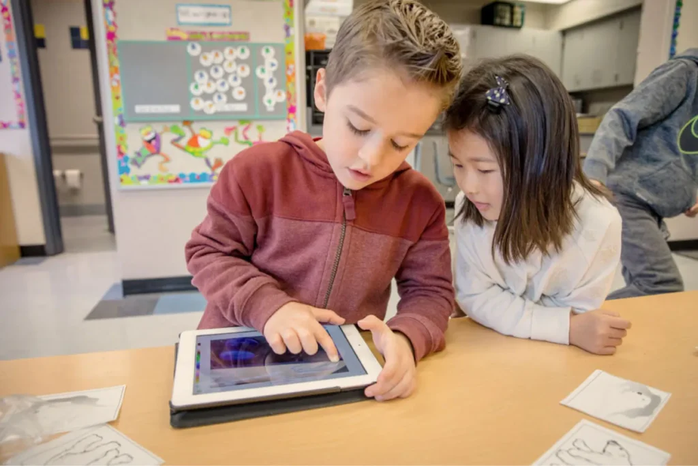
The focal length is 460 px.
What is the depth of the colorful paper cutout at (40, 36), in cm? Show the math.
Opposite edges: (38, 24), (41, 49)
True size ≈ 24.1 cm
Apparent size = √((41 - 38)² + (49 - 24)²) = 25 px
Depth = focal length · true size / apparent size = 460 · 24.1 / 25 = 443.4 cm
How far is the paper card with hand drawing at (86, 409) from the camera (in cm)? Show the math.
Opposite edges: (36, 414), (122, 402)
True size ≈ 9.8 cm
Apparent size = √((122 - 36)² + (414 - 402)²) = 87 px
Depth = focal length · true size / apparent size = 460 · 9.8 / 87 = 51.8 cm
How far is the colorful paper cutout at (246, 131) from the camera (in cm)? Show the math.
Opposite edges: (223, 130), (263, 133)
True size ≈ 21.4 cm
Apparent size = √((263 - 223)² + (133 - 130)²) = 40 px
Depth = focal length · true size / apparent size = 460 · 21.4 / 40 = 246.1 cm
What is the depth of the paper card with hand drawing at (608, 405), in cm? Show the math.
Opposite edges: (560, 403), (670, 393)
True size ≈ 13.6 cm
Apparent size = √((670 - 560)² + (403 - 393)²) = 110 px
Depth = focal length · true size / apparent size = 460 · 13.6 / 110 = 56.9 cm
